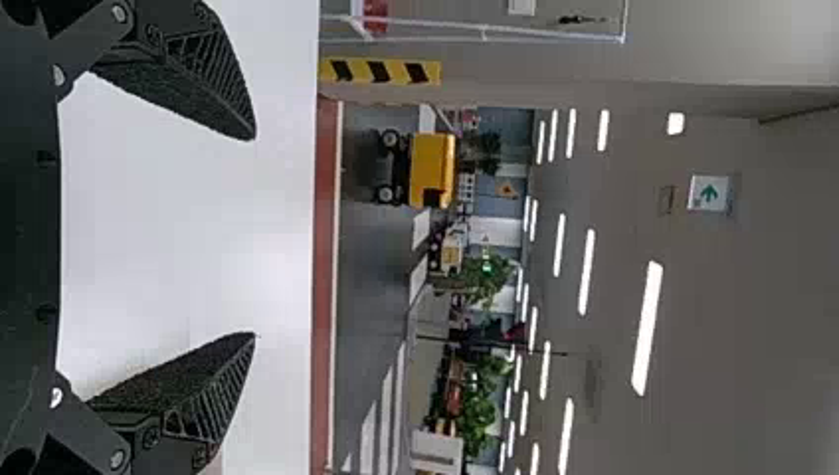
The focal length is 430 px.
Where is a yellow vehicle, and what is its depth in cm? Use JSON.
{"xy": [420, 153], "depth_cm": 417.8}
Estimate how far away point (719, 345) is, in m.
2.851
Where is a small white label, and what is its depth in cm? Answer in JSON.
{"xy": [709, 187], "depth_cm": 281.3}
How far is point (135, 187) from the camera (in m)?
0.317
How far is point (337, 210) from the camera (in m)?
3.245
